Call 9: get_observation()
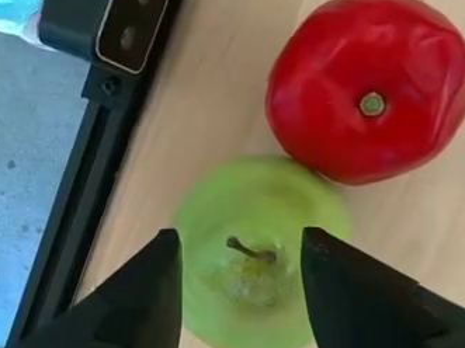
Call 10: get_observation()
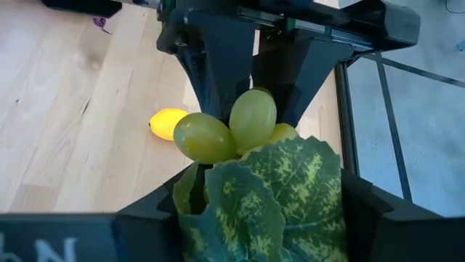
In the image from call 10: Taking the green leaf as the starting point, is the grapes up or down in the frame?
up
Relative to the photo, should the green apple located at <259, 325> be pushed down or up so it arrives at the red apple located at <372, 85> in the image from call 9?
up
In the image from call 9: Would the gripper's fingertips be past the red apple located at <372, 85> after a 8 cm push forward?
yes
